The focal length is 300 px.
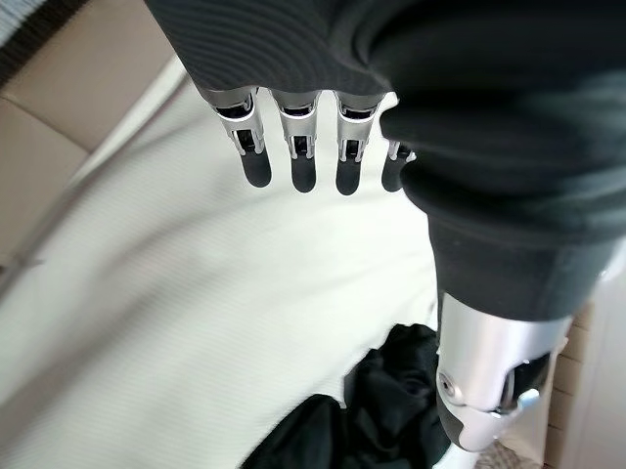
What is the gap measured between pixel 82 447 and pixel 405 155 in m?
0.283

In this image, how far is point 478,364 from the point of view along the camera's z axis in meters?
0.073

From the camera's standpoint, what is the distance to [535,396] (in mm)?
77

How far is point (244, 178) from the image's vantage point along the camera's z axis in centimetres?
27.2

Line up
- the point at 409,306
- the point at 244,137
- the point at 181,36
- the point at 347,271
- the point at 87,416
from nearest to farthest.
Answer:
the point at 181,36, the point at 244,137, the point at 87,416, the point at 347,271, the point at 409,306

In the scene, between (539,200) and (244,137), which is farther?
(244,137)

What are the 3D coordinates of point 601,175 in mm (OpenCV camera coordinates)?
(42, -13, 48)

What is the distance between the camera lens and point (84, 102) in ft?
0.960

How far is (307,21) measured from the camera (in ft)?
0.199

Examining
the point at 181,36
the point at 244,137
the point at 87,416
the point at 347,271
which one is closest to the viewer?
the point at 181,36

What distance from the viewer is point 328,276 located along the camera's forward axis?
30.7 centimetres

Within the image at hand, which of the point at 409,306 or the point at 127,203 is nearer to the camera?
the point at 127,203

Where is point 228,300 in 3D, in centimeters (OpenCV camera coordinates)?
(-7.9, 3.5, 25.3)

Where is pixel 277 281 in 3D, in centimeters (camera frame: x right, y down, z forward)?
(-4.2, 2.1, 27.2)

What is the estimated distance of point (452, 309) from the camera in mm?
72

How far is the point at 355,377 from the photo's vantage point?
1.199 ft

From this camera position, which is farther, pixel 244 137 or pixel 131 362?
pixel 131 362

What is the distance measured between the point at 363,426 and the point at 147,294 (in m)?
0.275

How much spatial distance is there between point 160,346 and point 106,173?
17.6 centimetres

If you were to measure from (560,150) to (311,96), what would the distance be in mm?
95

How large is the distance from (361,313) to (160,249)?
8.51 inches

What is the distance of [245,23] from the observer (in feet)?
0.213

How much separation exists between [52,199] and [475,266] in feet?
1.199
